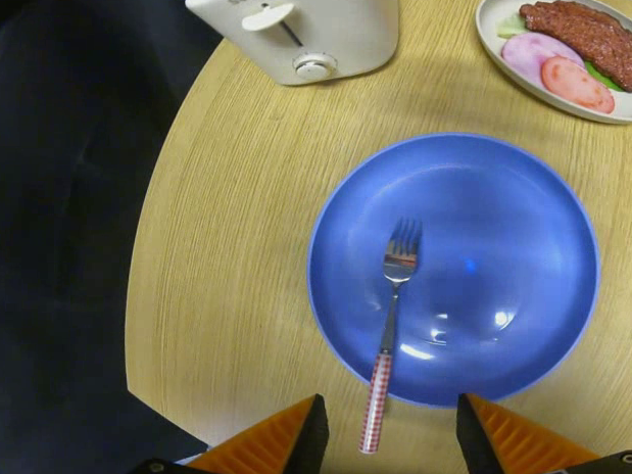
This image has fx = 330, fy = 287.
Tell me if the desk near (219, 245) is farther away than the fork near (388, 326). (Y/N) Y
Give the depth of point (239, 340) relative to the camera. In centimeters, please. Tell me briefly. Point (239, 340) lies at roughly 30.5 cm from the camera.
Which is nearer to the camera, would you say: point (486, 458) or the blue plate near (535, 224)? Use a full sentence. Of point (486, 458) and the blue plate near (535, 224), the one in front from the camera's view is point (486, 458).
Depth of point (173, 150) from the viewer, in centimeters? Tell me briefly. Point (173, 150) lies at roughly 36.7 cm from the camera.
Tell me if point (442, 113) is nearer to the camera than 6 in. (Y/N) N
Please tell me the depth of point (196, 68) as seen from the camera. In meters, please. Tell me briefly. Point (196, 68) sits 0.564 m from the camera.
